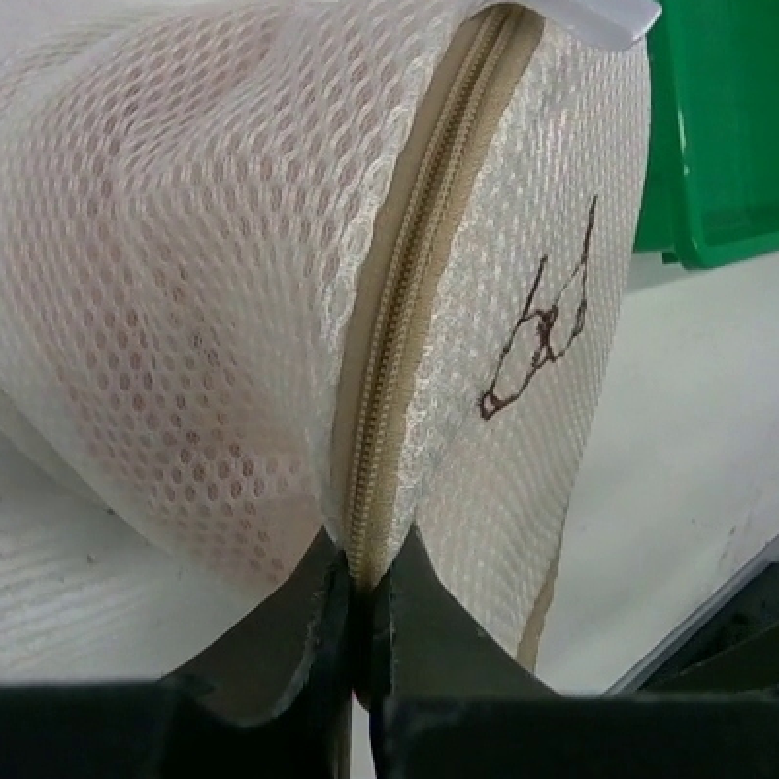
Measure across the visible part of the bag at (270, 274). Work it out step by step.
True size ≈ 11.2 cm
Opposite edges: (203, 565), (334, 3)
Apparent size = sqrt((334 - 203)^2 + (565 - 3)^2) = 577 px
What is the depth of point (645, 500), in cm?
44.5
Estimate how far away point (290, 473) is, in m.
0.140
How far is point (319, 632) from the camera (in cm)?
8.8
